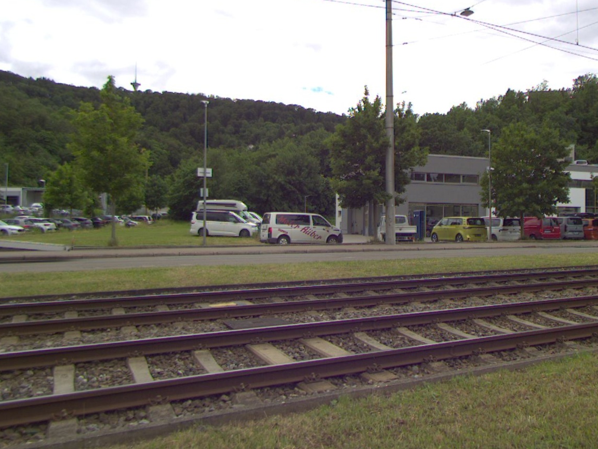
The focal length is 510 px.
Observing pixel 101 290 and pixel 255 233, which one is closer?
pixel 101 290

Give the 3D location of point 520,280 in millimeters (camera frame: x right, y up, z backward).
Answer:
(4411, -1078, -9905)

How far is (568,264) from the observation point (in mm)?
13668

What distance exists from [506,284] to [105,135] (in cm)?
1885

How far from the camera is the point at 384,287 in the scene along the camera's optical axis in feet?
33.9

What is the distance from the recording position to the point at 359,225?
55.1 m

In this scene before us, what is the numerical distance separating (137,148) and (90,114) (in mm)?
3482

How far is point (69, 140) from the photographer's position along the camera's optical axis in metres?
23.6

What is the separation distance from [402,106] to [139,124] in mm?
14000

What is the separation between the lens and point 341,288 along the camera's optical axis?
999 cm

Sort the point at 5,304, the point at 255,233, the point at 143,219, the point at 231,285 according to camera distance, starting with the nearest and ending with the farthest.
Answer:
the point at 5,304 < the point at 231,285 < the point at 255,233 < the point at 143,219

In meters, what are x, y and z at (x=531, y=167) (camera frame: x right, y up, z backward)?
(14.80, 3.47, -31.47)

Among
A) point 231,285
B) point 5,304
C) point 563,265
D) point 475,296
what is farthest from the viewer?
point 563,265

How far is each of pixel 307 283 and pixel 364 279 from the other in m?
1.28

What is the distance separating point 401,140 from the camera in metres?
28.8

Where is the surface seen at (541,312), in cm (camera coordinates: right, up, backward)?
(368, -128, -753)

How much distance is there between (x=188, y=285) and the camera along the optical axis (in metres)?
9.55

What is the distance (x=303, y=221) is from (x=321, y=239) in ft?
11.3

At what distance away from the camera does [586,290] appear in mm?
9507

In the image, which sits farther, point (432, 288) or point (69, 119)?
point (69, 119)

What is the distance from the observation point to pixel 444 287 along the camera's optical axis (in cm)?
919

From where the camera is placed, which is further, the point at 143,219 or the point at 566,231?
the point at 143,219

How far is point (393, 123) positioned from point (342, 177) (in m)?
4.12
